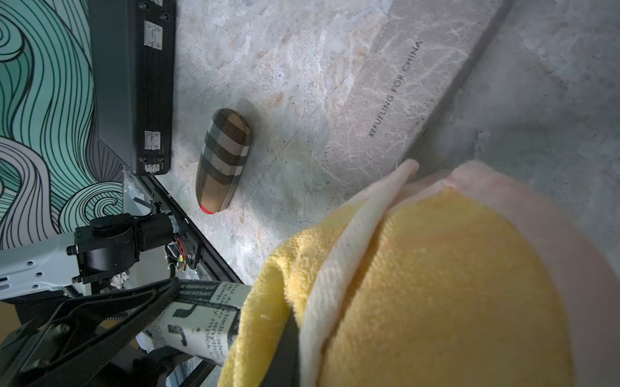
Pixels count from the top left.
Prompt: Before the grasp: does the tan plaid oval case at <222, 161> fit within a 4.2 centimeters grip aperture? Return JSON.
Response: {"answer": false}

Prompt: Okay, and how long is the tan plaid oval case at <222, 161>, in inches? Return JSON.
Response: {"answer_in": 6.2}

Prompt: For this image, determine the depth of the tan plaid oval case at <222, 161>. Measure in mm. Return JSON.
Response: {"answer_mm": 300}

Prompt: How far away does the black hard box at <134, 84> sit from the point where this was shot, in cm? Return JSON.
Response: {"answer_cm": 36.9}

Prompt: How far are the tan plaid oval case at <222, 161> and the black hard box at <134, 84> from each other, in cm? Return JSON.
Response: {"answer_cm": 23.4}

